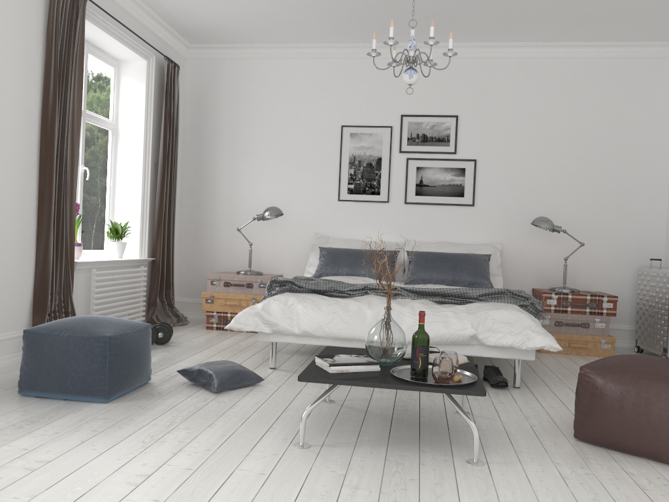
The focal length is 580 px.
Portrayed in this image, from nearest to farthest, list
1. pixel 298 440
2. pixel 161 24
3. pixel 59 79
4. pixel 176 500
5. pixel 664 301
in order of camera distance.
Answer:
pixel 176 500 < pixel 298 440 < pixel 59 79 < pixel 664 301 < pixel 161 24

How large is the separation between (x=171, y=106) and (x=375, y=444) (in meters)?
4.42

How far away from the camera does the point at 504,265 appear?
5993 millimetres

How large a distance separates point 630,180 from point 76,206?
5.22 m

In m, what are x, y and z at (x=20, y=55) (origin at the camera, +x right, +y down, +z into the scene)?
(-2.09, -1.31, 3.87)

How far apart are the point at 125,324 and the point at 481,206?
394cm

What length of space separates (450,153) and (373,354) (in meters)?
3.69

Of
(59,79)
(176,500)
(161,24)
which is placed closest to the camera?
(176,500)

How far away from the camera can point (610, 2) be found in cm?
485

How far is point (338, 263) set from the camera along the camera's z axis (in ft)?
18.3

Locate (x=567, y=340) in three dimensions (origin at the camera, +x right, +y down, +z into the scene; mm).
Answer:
(2100, 810, 5224)

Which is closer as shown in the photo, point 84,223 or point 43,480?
point 43,480

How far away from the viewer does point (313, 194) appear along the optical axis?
6.28 m

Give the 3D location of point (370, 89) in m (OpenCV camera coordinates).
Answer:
(0.38, -1.72, 6.18)

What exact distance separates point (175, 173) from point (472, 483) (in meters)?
4.77

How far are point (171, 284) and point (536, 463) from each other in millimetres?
4389

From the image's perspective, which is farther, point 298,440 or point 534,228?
point 534,228

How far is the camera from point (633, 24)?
5.29 m

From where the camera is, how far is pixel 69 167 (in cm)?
435

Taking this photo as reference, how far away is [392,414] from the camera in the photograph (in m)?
3.35

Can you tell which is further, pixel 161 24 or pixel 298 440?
pixel 161 24

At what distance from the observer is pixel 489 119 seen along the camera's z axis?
600cm

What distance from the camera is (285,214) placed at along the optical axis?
6.33 m
